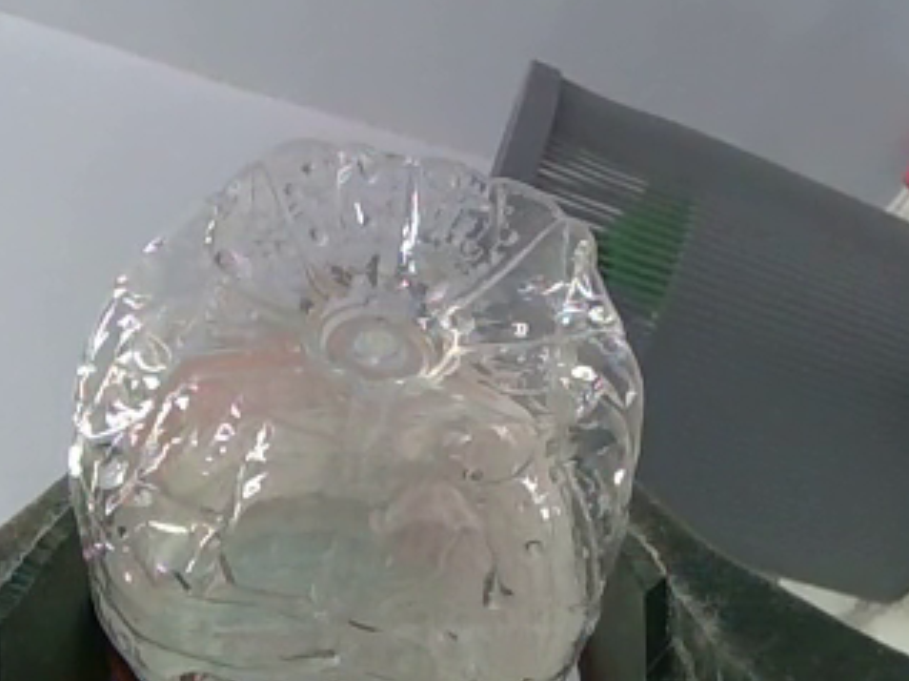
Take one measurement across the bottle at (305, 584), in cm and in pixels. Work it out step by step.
Real size ~ 5.2 cm
Edges: (88, 557), (593, 621)
Apparent size = sqrt((593 - 88)**2 + (621 - 557)**2) = 509 px
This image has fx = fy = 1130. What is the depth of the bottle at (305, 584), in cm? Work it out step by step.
Depth = focal length * real size / apparent size = 1130 * 5.2 / 509 = 11.5 cm
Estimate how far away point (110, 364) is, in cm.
11.9
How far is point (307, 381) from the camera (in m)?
0.11
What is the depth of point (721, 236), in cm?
57.6
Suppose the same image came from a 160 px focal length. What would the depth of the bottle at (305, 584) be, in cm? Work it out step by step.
Depth = focal length * real size / apparent size = 160 * 5.2 / 509 = 1.6 cm
